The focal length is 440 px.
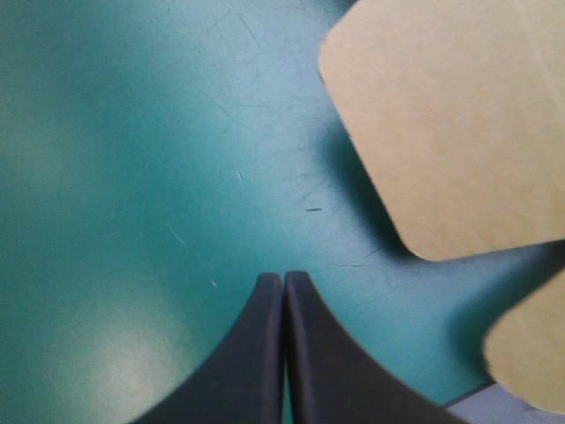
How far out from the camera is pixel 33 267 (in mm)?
267

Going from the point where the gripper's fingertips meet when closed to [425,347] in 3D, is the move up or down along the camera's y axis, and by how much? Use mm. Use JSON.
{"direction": "down", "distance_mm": 56}

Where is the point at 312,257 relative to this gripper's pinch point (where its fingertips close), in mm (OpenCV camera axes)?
(18, 8, 138)

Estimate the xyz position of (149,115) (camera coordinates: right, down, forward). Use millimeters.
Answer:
(-83, -48, 282)

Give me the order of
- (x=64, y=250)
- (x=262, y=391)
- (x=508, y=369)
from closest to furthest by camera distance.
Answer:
(x=262, y=391) → (x=508, y=369) → (x=64, y=250)

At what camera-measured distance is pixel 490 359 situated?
0.23m

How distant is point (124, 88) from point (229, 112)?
71 millimetres

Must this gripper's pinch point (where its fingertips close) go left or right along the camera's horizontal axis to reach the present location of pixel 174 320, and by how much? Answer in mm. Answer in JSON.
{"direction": "left", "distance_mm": 63}

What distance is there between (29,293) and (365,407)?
0.26 meters

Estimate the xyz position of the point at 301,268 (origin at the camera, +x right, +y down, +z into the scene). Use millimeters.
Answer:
(13, 46, 257)

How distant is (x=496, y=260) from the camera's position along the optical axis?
0.25m

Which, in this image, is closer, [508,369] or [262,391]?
[262,391]

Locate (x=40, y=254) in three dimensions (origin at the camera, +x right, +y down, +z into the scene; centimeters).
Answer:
(-14.5, 3.9, 26.9)

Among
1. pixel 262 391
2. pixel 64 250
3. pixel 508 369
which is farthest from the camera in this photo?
pixel 64 250

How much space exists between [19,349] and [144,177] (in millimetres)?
123

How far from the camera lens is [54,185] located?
0.28 metres

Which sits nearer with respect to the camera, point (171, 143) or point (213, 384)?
point (213, 384)

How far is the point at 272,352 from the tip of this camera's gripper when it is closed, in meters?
0.04

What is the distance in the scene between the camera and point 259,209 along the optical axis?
26.5 cm

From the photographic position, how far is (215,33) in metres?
0.29

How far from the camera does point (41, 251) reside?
0.883 feet

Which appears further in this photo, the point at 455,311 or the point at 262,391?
the point at 455,311

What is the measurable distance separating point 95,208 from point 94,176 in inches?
0.83

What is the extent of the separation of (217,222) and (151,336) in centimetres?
7.5

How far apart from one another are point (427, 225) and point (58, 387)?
8.78 inches

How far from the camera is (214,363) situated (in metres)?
0.08

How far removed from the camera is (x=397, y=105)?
183mm
